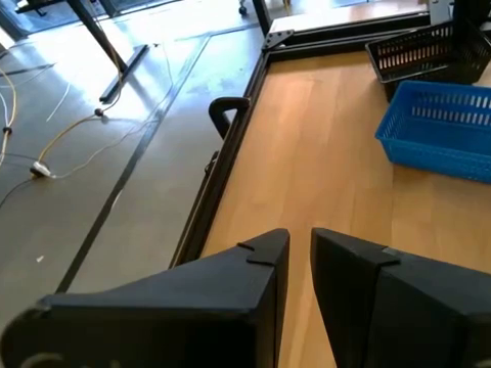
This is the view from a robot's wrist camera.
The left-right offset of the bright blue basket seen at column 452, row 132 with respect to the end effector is 9.6 inches right.
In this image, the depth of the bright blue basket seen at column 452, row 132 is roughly 18.2 inches.
